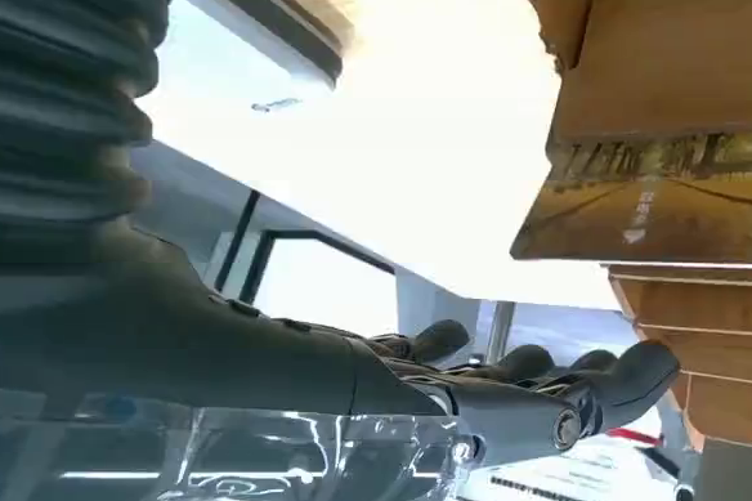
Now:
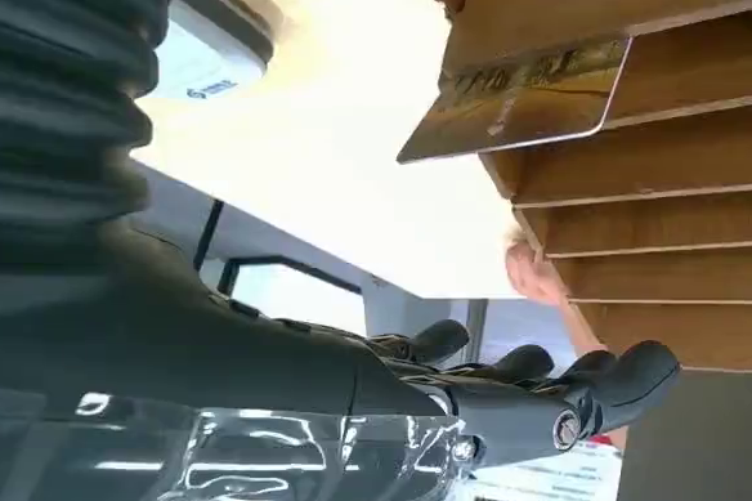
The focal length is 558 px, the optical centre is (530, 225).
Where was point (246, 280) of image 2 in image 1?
[280, 253]
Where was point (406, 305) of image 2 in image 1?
[436, 294]
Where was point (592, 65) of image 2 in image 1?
[748, 159]
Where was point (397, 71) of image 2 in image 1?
[468, 92]
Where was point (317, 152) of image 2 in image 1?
[373, 162]
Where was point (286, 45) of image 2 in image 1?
[355, 61]
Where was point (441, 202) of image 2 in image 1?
[494, 215]
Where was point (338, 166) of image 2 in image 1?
[393, 176]
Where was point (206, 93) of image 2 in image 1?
[271, 108]
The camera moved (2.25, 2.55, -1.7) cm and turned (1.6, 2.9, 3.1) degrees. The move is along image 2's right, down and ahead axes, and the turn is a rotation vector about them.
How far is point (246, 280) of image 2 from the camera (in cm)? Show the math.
Same point in image 1: (280, 253)
Lens distortion: small
Without the rotation = (280, 253) rotated by (-1.6, -2.9, -3.1) degrees = (247, 284)
Parallax in y = 284 - 280 = 4 px, too small to triangulate
Depth by eye: about 317.8 cm
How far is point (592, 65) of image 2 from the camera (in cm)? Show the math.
Same point in image 1: (748, 159)
Lens distortion: small
Without the rotation = (748, 159) rotated by (-1.6, -2.9, -3.1) degrees = (712, 165)
Parallax in x = 712 - 592 = 120 px
Pixels from centre = 712 - 530 = 182 px
Depth = (focal length * move right - pixels from centre * move ahead) / parallax = (558 * 2.25 - 182 * (-1.7)) / 120 = (1255.5 - (-309.4)) / 120 = 1564.9 / 120 = 13.0 cm
